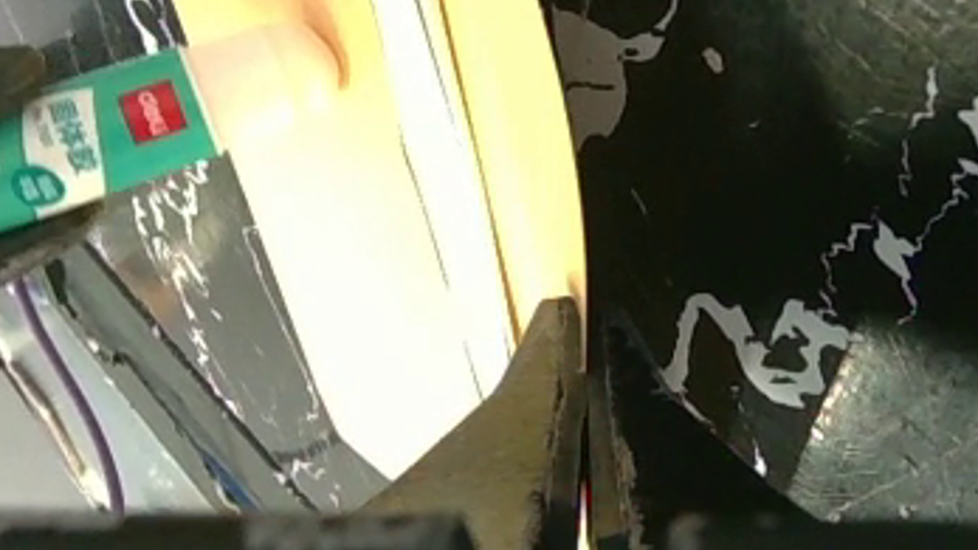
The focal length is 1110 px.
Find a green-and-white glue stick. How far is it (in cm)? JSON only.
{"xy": [125, 125], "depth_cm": 17.2}
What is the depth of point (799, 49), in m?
0.112
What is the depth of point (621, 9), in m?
0.130
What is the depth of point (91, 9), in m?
0.290
